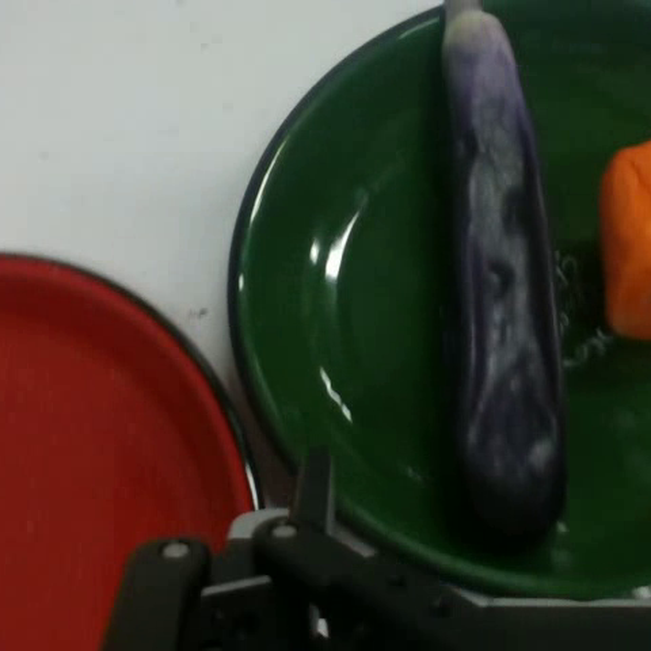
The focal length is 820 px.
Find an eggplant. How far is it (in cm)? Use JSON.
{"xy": [501, 290], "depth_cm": 26.2}
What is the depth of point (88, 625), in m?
0.286
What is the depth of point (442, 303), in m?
0.303
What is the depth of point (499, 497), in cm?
25.2
